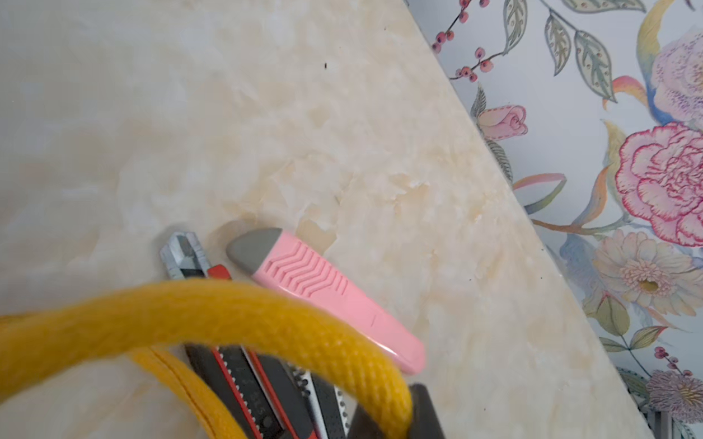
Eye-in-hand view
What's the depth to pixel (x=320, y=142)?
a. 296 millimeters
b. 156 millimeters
a
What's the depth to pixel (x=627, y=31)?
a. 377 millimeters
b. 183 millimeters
a
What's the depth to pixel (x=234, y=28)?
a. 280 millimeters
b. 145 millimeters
a
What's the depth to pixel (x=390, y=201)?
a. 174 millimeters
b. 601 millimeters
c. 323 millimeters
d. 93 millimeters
c
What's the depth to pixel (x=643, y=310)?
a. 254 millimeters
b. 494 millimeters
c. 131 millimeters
b
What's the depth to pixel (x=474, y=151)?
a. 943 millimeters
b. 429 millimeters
b
